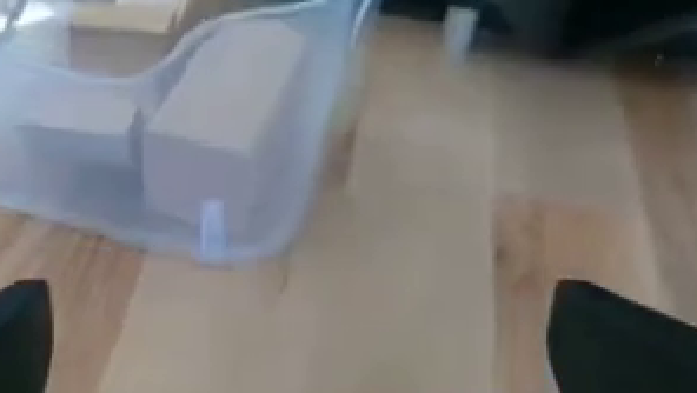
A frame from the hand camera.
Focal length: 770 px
Check which of the point at 97,304 and the point at 483,60 is farther from the camera. -> point at 483,60
Is the point at 373,137 less than 50 cm away from where the picture was taken? -> Yes.
What distance separates the point at 382,43 from the camera? Measure in cm. -> 25.9
From where this photo was taken, how far away is the point at 486,311? Measure in cm. -> 18.0
The point at 660,121 closer than 30 cm to the lens? -> Yes.
Could you estimate how far the point at 441,38 is from the camera? Measure in cm. -> 26.4
